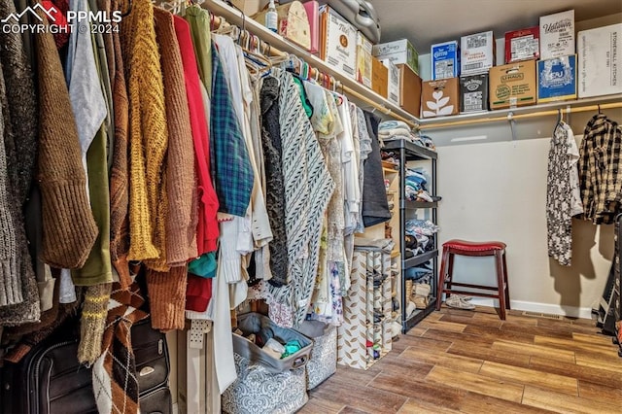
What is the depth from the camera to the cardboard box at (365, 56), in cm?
250.2
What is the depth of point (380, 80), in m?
2.76
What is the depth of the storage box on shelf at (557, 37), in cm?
282.4
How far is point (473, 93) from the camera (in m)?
3.19
